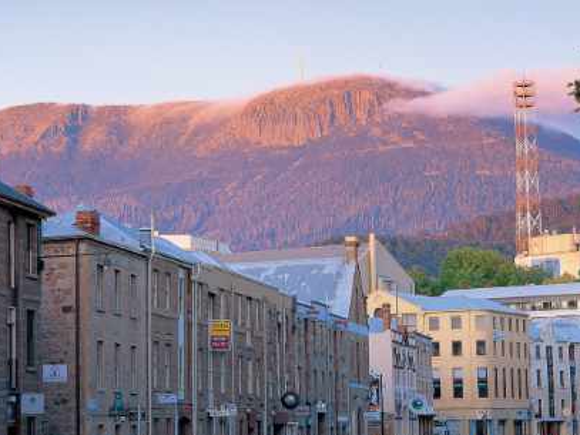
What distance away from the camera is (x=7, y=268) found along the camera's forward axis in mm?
54013

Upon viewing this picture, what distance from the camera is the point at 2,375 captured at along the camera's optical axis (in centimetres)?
5295

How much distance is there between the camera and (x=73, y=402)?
6099cm

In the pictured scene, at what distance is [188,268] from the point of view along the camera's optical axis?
72727 mm

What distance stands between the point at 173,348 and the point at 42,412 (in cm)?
1501

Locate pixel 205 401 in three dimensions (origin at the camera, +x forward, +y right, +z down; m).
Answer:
(73.61, -4.00, 8.74)

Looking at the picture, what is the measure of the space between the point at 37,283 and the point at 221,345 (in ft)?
57.9

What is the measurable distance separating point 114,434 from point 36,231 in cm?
1084

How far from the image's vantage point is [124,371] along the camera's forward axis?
65278 millimetres

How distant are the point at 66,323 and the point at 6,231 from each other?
851cm

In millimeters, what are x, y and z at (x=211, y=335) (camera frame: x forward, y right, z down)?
(73732, -3734, 5634)

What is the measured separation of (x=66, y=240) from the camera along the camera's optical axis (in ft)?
204

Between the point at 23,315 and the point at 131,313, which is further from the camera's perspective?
the point at 131,313

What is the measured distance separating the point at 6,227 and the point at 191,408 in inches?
787

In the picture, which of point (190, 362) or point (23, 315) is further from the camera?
point (190, 362)

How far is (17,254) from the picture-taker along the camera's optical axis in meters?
54.7

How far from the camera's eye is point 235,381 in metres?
79.2

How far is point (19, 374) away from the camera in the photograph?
179ft

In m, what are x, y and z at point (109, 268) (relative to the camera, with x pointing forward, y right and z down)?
(64.09, -7.50, 2.12)

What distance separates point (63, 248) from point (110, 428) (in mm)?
7565

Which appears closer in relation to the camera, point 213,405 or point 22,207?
point 22,207
